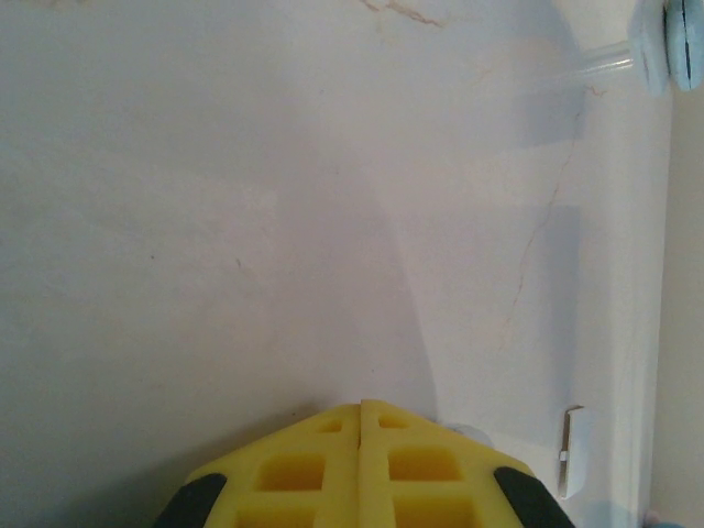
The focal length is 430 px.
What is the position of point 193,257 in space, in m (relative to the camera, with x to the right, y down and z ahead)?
(-0.026, -0.001, 0.070)

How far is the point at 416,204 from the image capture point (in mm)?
119

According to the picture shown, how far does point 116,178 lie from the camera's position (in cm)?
6.1

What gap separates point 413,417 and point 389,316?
0.110 feet

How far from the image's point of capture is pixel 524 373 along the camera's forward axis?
19.0cm

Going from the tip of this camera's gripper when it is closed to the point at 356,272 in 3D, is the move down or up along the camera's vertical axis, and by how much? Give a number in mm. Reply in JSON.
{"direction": "up", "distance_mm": 33}

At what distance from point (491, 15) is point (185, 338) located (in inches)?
5.89

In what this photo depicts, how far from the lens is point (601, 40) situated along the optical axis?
0.909 ft

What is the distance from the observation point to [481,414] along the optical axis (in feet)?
0.52

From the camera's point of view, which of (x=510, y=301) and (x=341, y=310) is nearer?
(x=341, y=310)

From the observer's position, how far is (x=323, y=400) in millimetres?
94

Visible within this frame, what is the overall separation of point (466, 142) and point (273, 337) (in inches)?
3.72

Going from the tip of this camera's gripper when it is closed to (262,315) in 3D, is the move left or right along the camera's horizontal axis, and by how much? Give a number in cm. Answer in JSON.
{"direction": "left", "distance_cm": 1.8}

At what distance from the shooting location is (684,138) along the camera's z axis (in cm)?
63.0

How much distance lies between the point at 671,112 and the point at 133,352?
0.78m

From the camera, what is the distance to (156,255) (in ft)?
0.21

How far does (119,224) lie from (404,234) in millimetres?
72

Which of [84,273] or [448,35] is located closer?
[84,273]

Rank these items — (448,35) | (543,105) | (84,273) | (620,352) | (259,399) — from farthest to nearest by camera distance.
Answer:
(620,352) → (543,105) → (448,35) → (259,399) → (84,273)

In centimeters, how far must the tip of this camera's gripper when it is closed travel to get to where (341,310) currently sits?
2.5

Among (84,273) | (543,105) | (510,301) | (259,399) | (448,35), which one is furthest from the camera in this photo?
(543,105)

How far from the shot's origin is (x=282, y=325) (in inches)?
3.33

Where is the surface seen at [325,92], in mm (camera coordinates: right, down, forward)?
(-6, -36, 91)

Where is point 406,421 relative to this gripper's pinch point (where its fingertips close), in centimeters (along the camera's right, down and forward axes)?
(0.8, -0.5, -1.3)

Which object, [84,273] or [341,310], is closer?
[84,273]

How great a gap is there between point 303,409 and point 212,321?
0.03 m

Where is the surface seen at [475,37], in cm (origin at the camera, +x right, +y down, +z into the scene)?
(4.1, -7.5, 14.3)
